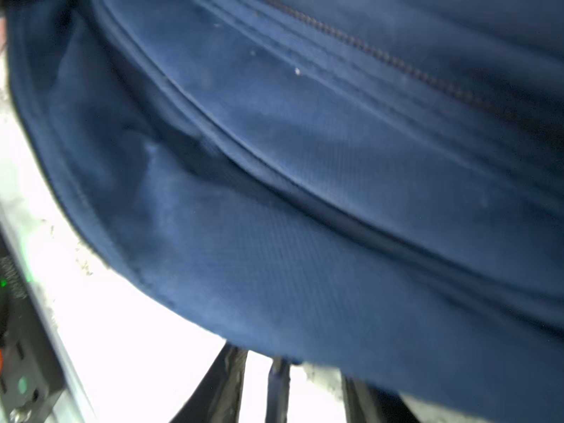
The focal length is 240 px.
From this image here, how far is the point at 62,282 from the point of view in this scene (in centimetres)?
19.3

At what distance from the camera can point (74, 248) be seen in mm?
187

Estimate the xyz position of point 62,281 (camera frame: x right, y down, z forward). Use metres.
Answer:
(-0.167, 0.050, 0.193)

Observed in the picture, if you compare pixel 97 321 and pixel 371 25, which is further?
pixel 97 321

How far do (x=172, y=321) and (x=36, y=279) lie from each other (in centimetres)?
15.3

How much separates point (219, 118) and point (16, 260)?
0.855 feet

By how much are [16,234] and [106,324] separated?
0.440 ft

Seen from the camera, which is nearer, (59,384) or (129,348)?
(129,348)

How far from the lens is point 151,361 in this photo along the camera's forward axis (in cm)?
15.1

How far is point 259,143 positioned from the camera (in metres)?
0.077

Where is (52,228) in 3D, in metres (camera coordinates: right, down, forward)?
(-0.181, 0.012, 0.199)

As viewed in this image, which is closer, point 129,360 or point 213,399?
point 213,399

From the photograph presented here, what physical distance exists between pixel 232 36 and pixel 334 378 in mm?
132

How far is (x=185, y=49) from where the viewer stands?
0.087 m

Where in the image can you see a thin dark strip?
(277, 388)

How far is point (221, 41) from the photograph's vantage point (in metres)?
0.084

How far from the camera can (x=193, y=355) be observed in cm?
13.7

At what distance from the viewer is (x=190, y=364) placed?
138 mm
